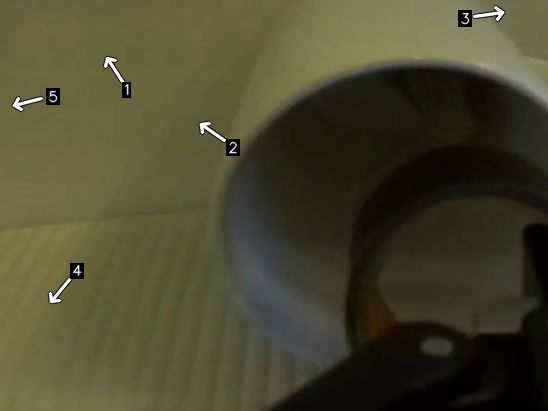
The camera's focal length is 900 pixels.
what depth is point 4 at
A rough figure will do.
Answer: Around 28 cm.
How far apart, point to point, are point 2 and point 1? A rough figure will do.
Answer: Looks like 4 cm.
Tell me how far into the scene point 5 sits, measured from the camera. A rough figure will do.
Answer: 29 cm, roughly.
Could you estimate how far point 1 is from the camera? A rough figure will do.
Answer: That's 29 cm.
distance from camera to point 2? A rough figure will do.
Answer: I'd say 30 cm.
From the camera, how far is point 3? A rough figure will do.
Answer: It's 27 cm away.
